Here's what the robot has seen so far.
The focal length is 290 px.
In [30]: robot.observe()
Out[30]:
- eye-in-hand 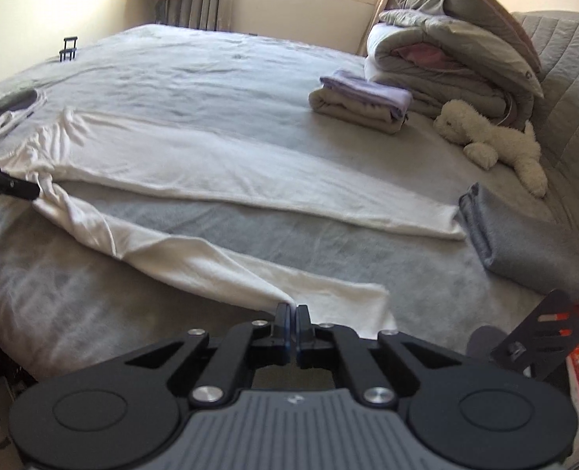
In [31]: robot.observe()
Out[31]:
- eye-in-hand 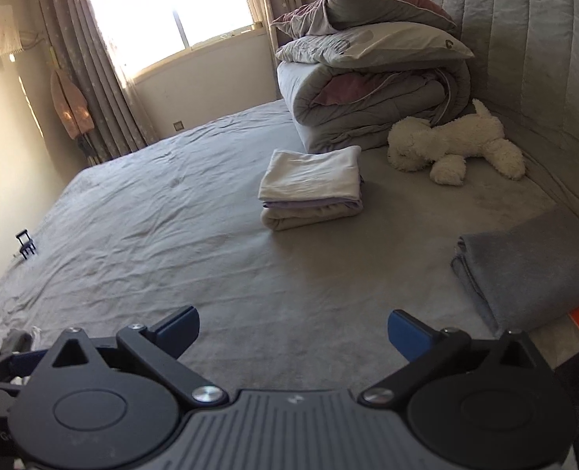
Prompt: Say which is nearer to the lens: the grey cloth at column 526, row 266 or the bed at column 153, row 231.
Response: the grey cloth

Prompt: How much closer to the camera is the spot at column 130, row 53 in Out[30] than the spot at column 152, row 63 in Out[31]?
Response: 1.250 metres

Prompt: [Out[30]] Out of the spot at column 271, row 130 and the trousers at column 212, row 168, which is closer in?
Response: the trousers at column 212, row 168

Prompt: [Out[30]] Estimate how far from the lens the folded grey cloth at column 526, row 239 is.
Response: 0.315 metres

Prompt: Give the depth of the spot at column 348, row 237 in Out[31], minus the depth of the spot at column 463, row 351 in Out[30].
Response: 0.293 metres

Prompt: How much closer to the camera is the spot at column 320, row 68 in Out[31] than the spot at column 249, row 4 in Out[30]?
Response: 1.343 metres

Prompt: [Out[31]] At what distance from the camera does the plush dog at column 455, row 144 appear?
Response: 0.536 metres

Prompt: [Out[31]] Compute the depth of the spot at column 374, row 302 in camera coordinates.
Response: 0.394 metres

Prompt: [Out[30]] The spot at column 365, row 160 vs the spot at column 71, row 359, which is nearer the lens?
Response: the spot at column 71, row 359

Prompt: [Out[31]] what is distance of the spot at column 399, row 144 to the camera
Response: 0.589 metres

